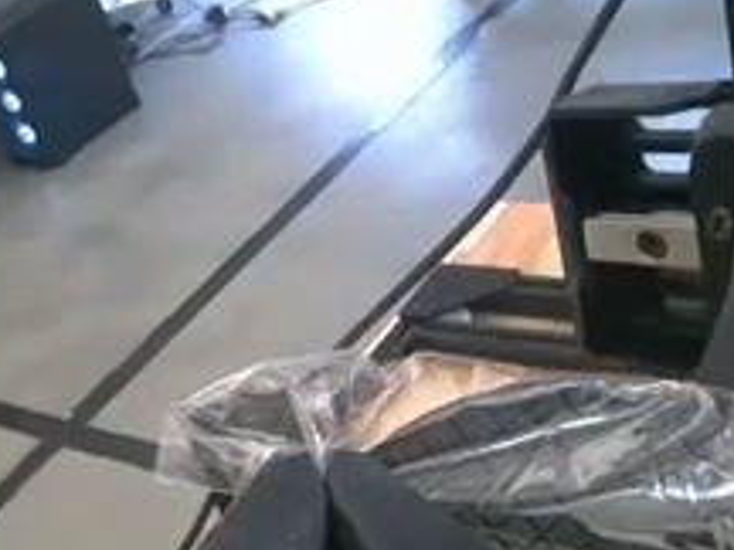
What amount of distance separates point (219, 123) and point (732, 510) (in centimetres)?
355.6

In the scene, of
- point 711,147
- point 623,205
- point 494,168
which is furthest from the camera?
point 494,168

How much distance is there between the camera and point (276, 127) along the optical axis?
3.444m

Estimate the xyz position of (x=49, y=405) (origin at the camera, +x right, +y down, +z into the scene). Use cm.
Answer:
(-72.8, 29.9, 244.4)

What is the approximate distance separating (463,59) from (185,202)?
98.9cm

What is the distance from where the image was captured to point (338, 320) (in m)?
2.444

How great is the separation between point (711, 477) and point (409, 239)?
2.534m

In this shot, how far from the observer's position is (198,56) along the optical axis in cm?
427.4

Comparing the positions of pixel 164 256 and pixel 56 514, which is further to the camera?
pixel 164 256

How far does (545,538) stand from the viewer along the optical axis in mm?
119

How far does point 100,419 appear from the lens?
235.2cm

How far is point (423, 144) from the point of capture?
10.082 feet

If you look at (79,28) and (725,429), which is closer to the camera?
(725,429)

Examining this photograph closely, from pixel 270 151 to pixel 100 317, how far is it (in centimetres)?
84.6

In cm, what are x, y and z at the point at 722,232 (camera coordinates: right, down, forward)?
(5.5, -0.7, 18.2)

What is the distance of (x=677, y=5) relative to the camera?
10.779 ft

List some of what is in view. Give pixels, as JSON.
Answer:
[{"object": "clear bag", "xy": [633, 477]}]

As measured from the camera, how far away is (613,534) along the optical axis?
119 millimetres
